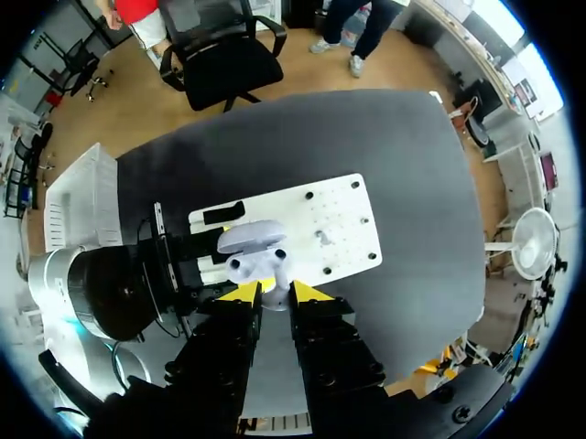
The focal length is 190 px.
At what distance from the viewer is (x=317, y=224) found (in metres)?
0.30

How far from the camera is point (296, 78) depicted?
1.17m

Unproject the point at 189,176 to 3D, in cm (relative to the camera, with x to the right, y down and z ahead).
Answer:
(-16.4, -6.6, 31.3)

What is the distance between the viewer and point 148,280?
0.13 meters

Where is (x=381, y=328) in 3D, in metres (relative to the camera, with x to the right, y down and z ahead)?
(0.187, 0.219, 0.284)

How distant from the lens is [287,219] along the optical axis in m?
0.30

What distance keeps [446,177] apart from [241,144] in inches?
17.59

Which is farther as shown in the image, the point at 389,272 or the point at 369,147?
the point at 369,147

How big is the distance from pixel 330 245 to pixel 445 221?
278 mm

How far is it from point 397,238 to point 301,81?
132.4 cm

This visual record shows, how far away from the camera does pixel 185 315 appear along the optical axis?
13.7cm

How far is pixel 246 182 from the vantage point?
312 mm

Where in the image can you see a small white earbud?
[276,298]

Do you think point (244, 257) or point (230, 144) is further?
point (230, 144)

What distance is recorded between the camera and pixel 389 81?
46.28 inches

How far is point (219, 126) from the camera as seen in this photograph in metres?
0.32

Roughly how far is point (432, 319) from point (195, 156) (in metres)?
0.60

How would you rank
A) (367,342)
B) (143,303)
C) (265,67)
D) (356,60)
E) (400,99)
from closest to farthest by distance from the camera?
(143,303)
(367,342)
(400,99)
(265,67)
(356,60)
